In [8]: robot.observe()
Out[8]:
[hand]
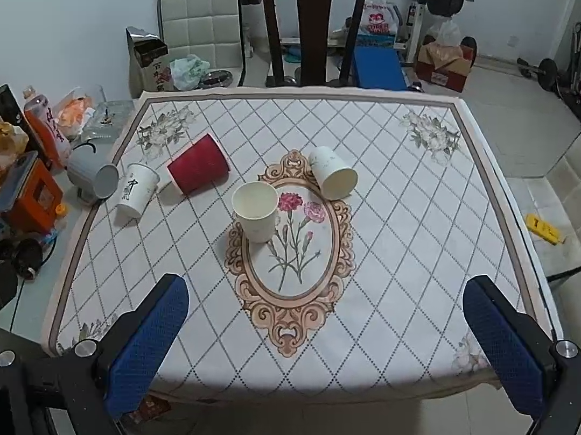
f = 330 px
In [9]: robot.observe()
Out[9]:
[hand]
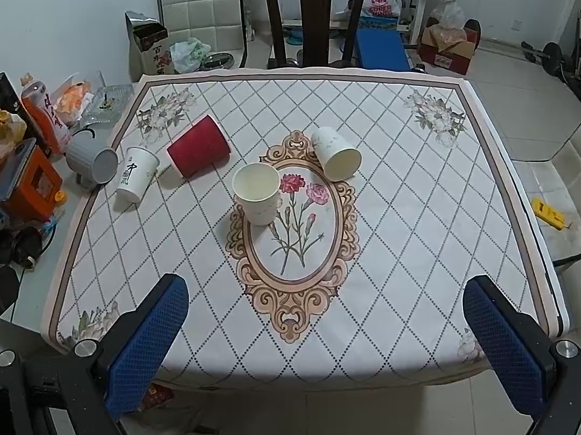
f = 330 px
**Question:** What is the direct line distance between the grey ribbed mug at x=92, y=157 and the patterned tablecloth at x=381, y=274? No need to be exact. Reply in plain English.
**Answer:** That's roughly 581 mm.

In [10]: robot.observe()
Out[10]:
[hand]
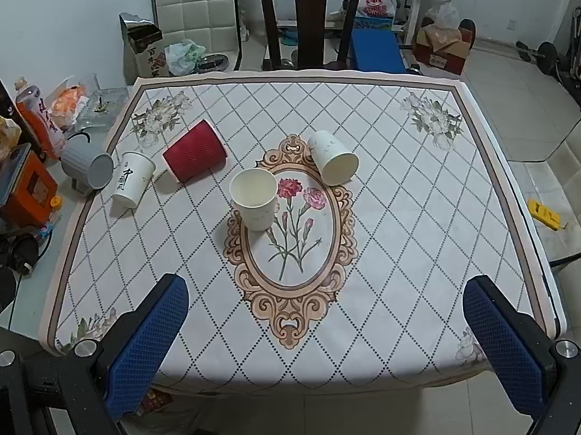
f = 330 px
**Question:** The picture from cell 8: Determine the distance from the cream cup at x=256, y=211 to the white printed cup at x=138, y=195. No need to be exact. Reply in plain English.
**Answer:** Somewhere around 250 mm.

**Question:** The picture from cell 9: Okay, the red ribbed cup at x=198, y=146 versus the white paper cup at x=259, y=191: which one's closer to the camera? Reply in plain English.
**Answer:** The white paper cup, it seems.

